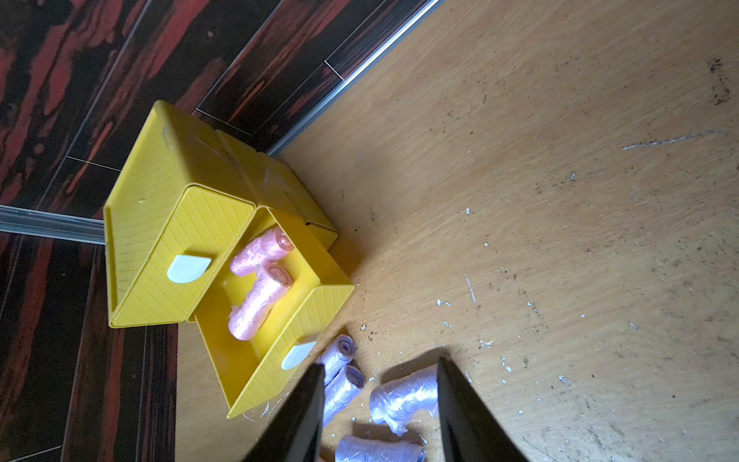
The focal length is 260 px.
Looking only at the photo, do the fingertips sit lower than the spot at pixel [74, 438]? no
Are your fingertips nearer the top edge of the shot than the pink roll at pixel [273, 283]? no
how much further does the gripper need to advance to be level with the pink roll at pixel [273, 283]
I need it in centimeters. 19.8
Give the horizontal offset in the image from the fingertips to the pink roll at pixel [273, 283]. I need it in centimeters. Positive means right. -12.9
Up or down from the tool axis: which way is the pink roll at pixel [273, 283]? down
